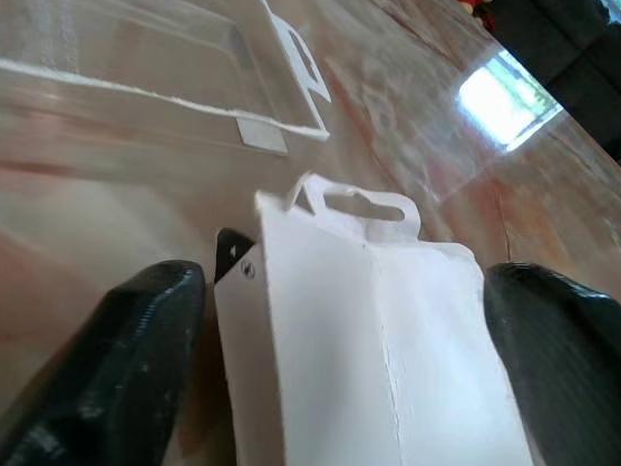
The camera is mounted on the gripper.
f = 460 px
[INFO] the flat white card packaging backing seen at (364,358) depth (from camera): 108mm
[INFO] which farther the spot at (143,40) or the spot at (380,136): the spot at (380,136)
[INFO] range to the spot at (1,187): 103mm
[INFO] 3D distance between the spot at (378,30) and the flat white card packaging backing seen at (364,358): 308mm
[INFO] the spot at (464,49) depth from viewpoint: 482mm
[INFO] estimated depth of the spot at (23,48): 129mm
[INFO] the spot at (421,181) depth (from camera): 239mm
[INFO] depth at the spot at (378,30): 350mm
